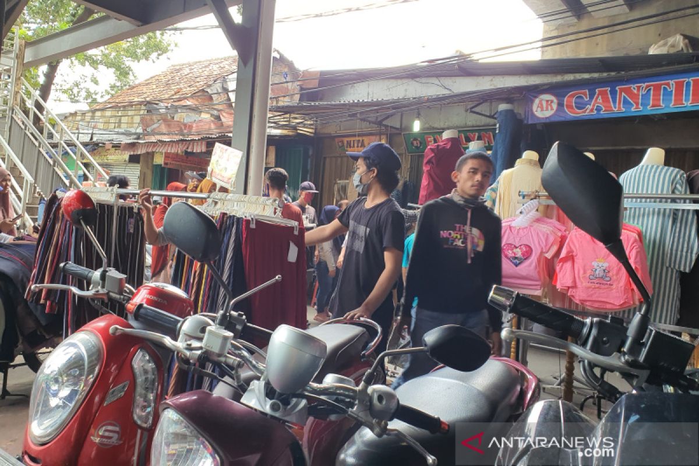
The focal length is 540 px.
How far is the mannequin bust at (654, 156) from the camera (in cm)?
419.5
